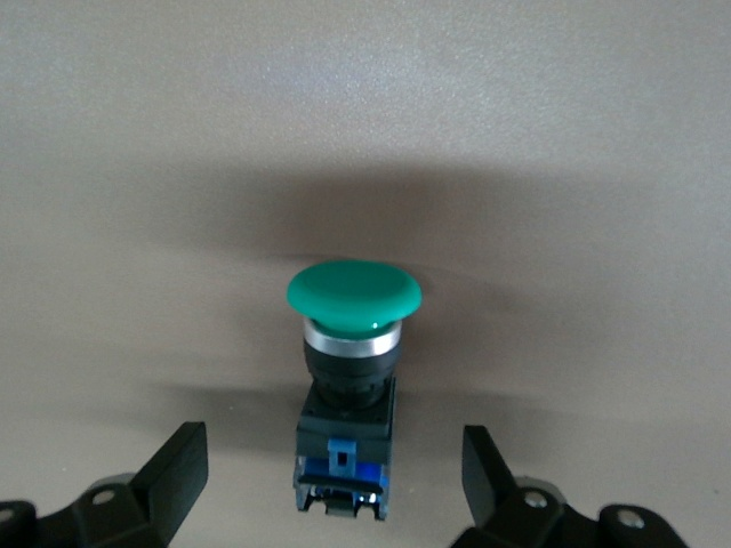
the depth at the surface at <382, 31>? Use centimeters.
Roughly 13.0 centimeters
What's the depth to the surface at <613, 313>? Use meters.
Roughly 0.148 meters
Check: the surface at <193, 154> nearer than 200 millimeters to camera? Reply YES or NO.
YES
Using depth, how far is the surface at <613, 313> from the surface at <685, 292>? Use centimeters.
Roughly 2.3 centimeters
